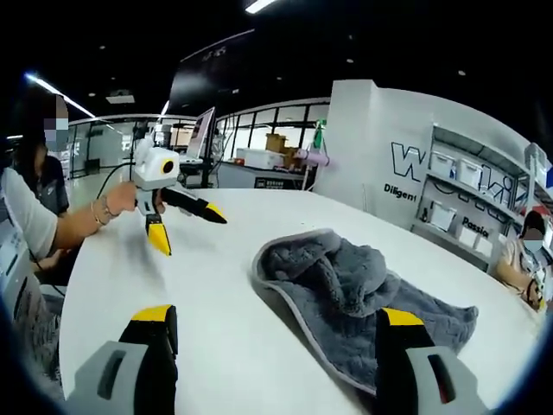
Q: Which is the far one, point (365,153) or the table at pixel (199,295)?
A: It would be point (365,153).
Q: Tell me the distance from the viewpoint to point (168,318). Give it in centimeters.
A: Its depth is about 7.6 centimeters.
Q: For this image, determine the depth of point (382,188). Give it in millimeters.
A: Around 2079 millimeters.
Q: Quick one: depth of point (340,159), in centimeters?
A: Its depth is about 247.3 centimeters.
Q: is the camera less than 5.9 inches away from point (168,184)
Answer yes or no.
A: no
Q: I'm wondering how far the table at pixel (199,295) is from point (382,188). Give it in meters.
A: They're about 2.456 meters apart.
